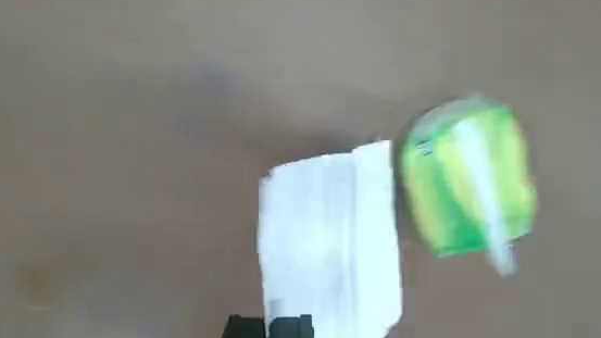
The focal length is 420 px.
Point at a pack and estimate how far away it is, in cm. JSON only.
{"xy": [467, 180], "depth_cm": 39.1}
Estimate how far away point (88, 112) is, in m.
0.42
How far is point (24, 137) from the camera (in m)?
0.43
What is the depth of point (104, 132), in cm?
42.7
